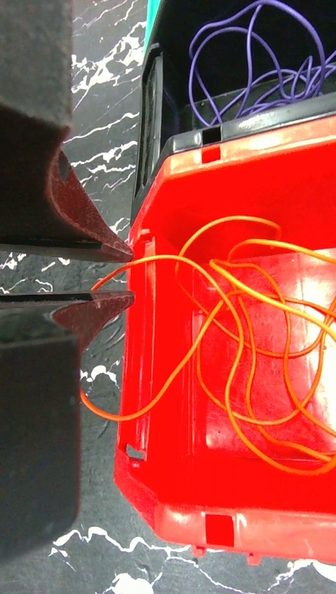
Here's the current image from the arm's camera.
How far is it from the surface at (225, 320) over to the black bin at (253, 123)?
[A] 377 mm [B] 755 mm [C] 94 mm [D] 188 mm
[C]
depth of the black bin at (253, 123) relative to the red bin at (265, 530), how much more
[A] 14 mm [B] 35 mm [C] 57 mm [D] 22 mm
[B]
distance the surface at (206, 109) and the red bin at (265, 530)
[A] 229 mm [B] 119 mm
[A]
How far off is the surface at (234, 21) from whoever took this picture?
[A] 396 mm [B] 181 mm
[B]
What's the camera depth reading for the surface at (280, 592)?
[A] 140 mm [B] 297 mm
[A]
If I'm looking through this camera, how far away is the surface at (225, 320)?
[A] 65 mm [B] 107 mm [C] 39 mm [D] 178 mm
[D]
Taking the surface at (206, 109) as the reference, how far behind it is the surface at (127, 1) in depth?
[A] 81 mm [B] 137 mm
[A]
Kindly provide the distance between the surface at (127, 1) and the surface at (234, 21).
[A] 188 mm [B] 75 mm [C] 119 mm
[A]
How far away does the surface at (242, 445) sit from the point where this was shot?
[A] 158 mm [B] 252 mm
[A]
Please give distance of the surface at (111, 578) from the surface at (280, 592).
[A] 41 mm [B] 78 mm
[B]
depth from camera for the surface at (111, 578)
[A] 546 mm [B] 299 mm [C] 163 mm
[C]
